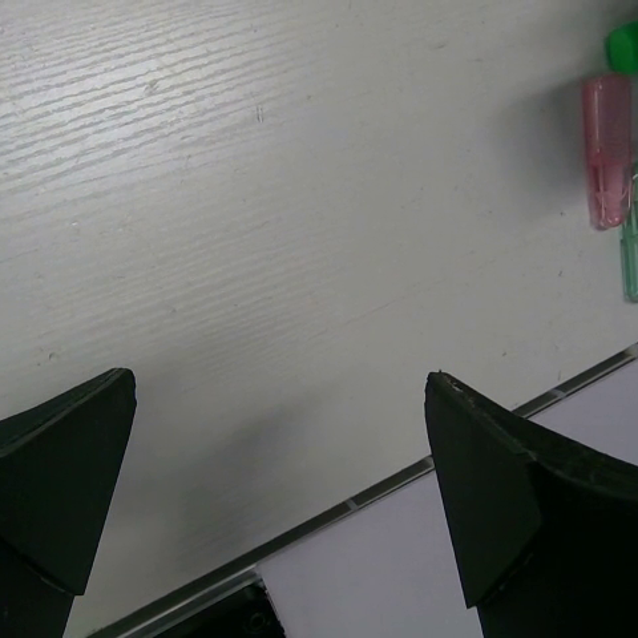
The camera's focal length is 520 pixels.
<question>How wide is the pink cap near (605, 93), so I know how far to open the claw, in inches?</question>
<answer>1.1 in</answer>
